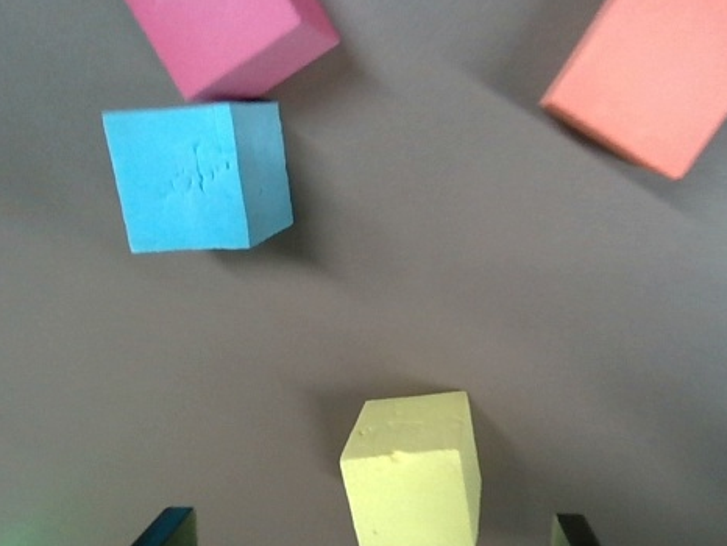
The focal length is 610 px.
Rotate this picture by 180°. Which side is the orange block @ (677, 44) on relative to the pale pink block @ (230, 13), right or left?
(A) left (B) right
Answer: (A) left
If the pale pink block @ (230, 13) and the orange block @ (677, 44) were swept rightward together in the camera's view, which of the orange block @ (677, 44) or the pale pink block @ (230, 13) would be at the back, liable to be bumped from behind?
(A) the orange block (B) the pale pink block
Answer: (B) the pale pink block
